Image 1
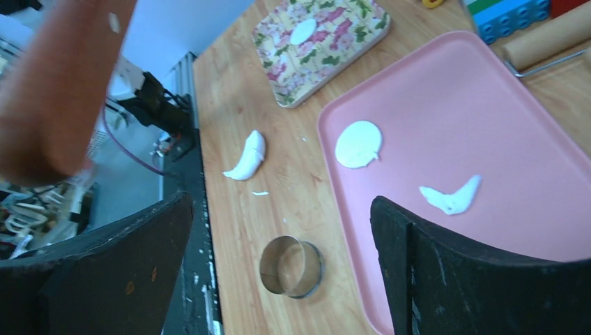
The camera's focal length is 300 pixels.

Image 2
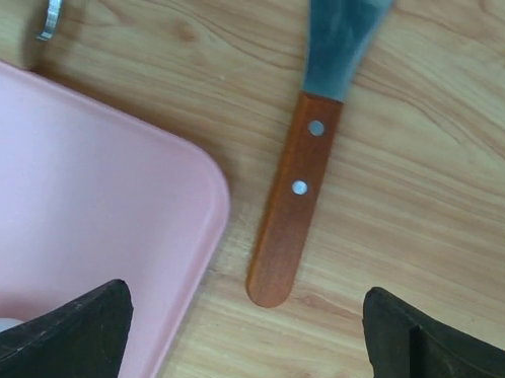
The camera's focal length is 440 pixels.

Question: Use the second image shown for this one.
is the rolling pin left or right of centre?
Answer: left

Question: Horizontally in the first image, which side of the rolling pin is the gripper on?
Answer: left

